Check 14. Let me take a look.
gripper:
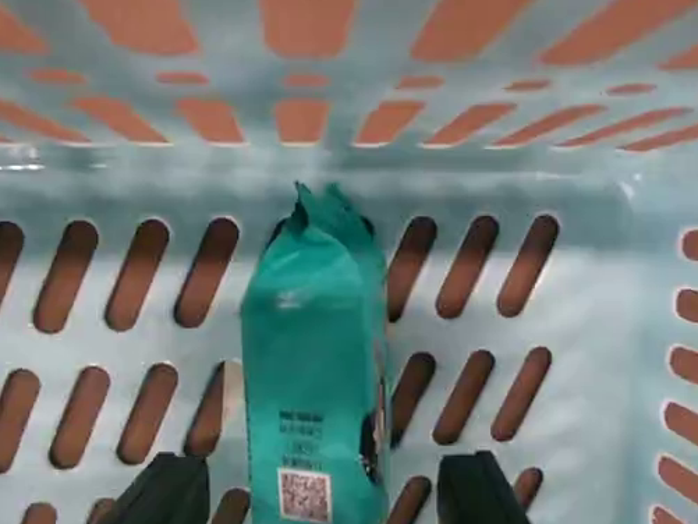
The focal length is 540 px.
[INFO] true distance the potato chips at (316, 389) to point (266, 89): 7.6 centimeters
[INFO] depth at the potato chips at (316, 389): 13.8 centimeters
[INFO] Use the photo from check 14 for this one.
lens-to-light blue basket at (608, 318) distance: 19.1 centimeters
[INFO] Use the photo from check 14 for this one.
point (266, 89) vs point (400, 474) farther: Point (400, 474)
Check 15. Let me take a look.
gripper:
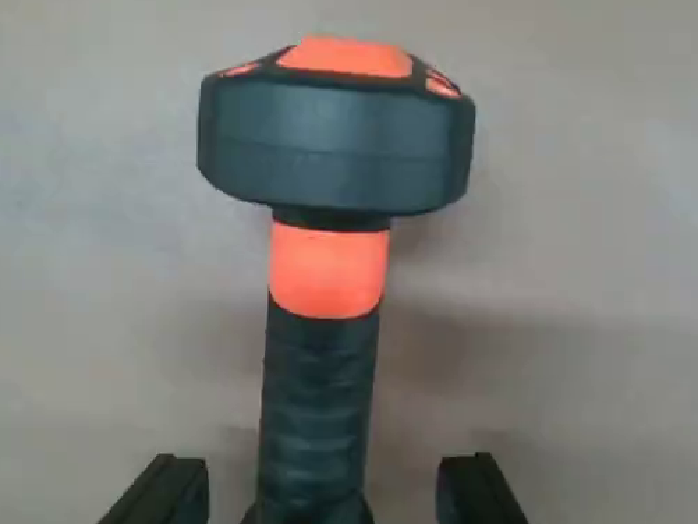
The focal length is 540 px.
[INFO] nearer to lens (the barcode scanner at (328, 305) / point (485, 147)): The barcode scanner at (328, 305)
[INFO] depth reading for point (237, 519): 21.0 centimeters
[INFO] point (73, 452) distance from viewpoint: 21.1 centimeters
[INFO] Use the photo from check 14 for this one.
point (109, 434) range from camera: 17.9 centimeters
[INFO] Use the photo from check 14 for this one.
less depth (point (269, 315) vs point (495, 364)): Point (269, 315)
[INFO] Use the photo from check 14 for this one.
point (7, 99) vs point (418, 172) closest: Point (7, 99)
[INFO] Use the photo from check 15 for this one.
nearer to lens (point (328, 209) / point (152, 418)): Point (328, 209)
